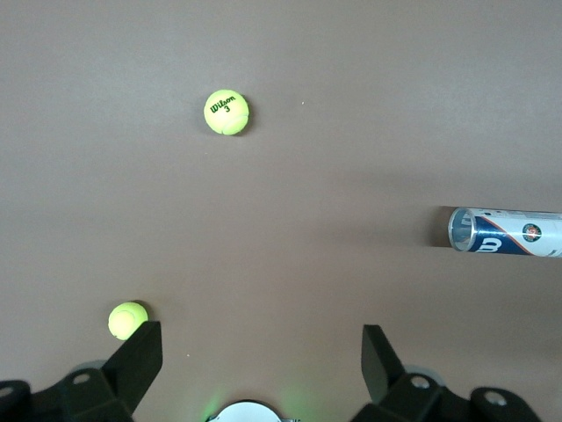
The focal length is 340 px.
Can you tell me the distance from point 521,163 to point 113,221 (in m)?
0.727

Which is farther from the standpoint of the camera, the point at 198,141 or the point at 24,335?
the point at 24,335

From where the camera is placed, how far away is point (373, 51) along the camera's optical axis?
0.541 meters

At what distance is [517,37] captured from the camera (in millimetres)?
531

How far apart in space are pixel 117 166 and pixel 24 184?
17.8 centimetres

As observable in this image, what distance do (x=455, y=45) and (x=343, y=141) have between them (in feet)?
0.746

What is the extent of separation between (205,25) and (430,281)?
23.31 inches

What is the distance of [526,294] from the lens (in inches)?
25.05

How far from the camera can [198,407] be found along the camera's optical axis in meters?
0.715

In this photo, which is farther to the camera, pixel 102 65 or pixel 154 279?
pixel 154 279

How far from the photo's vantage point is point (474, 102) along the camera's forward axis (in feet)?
1.825

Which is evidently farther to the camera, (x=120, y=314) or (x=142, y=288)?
(x=142, y=288)

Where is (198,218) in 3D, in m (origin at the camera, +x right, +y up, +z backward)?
(-0.155, -0.007, -0.615)

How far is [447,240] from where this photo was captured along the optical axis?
0.614m

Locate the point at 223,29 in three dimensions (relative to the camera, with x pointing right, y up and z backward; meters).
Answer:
(-0.096, 0.295, -0.539)

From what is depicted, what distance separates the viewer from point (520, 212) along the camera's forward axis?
560mm

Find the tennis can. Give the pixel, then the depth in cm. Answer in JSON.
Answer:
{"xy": [505, 232], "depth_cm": 53.3}

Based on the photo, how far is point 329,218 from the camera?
609 mm
